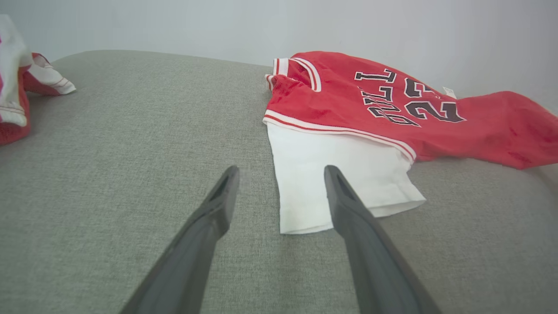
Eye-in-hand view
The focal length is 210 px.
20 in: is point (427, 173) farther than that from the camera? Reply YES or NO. NO
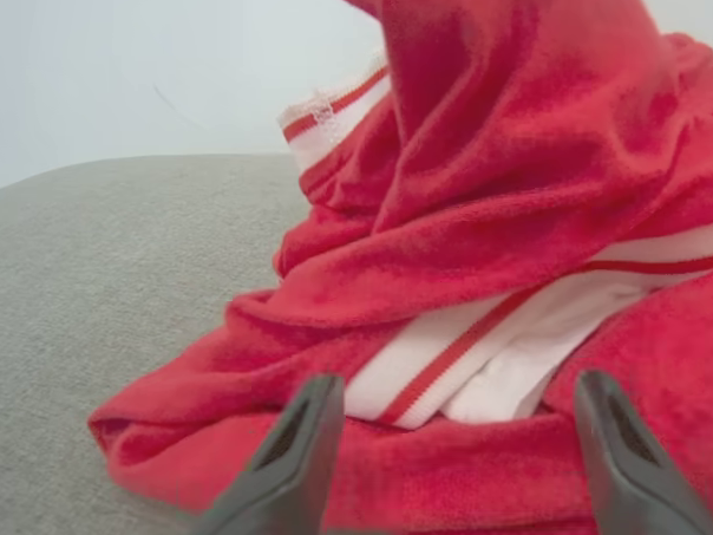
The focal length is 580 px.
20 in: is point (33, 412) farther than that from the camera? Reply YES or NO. NO
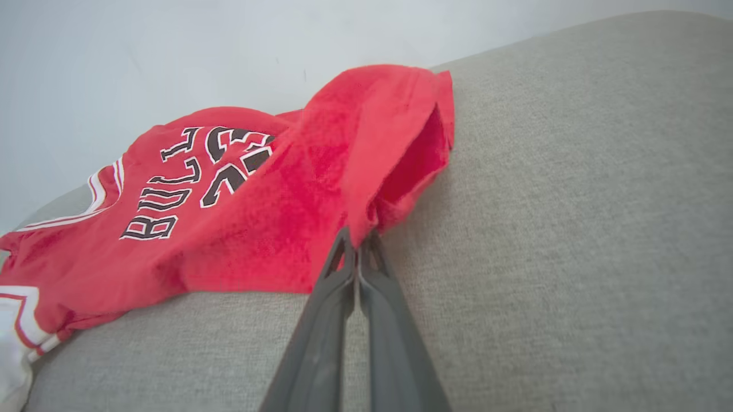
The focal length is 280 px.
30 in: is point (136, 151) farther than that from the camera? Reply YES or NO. NO
